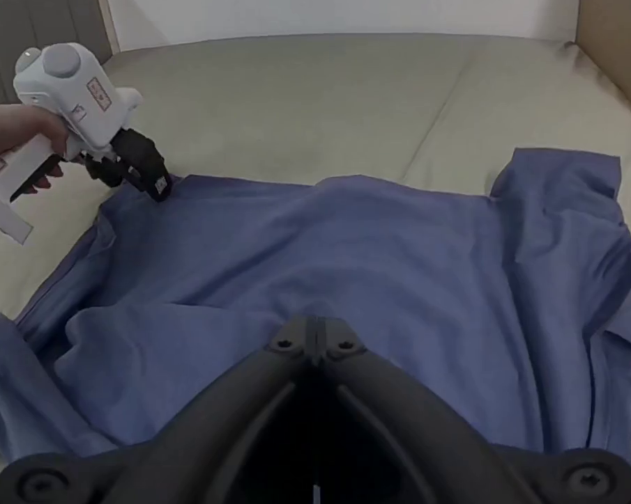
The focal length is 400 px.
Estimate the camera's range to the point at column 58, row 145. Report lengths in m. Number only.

0.331

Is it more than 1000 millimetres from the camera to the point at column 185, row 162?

no

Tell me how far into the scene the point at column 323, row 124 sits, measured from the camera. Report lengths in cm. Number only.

56.9

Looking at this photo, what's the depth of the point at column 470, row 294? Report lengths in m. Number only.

0.323

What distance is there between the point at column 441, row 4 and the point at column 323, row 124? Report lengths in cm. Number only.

64.8

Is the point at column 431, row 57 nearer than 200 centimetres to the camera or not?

yes

